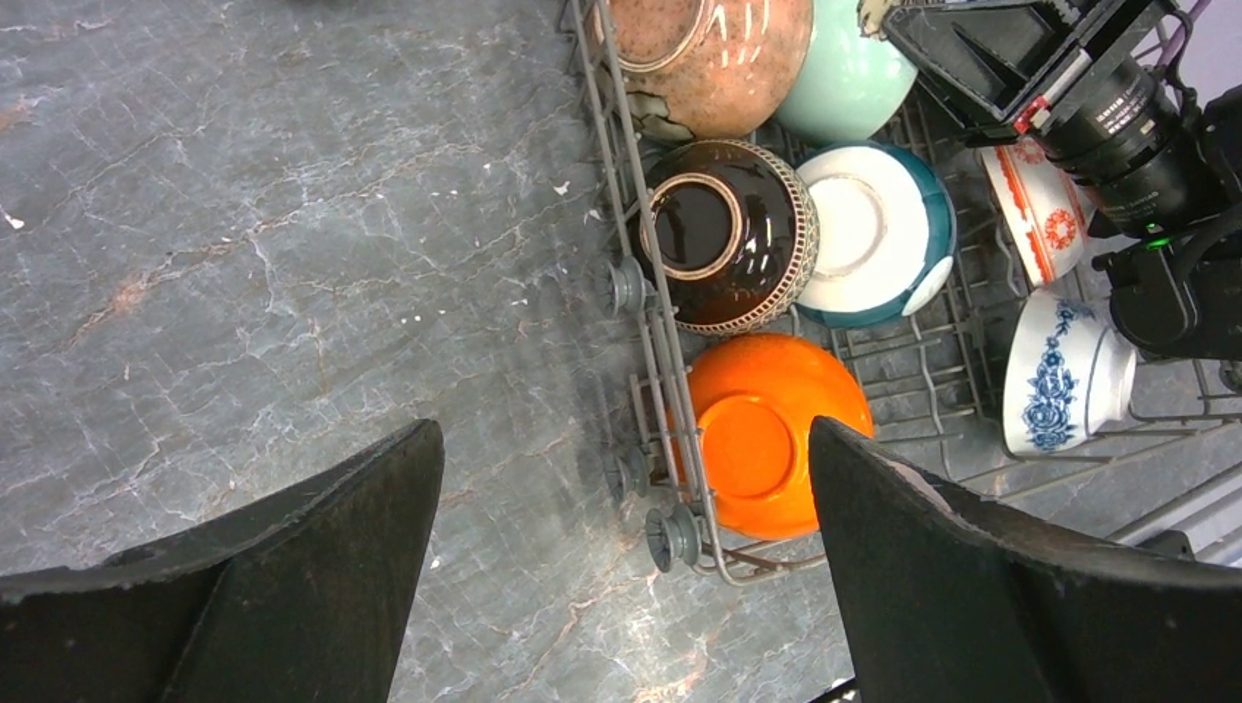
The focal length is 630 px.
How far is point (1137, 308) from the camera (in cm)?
35.5
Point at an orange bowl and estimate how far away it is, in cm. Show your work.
Pixel: (769, 384)
Endpoints: (766, 334), (806, 534)
Size in pixels = sqrt((806 - 766)**2 + (534 - 334)**2) = 204 px
Real size ~ 10.4 cm
Distance from the camera = focal length * real size / size in pixels = 630 * 10.4 / 204 = 32.1 cm
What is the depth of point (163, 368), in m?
0.31
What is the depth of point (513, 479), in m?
0.35
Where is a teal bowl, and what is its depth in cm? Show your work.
Pixel: (856, 76)
Endpoints: (804, 63), (905, 98)
Size in pixels = sqrt((905 - 804)**2 + (98 - 63)**2) = 107 px
Real size ~ 6.2 cm
Distance from the camera = focal length * real size / size in pixels = 630 * 6.2 / 107 = 36.5 cm
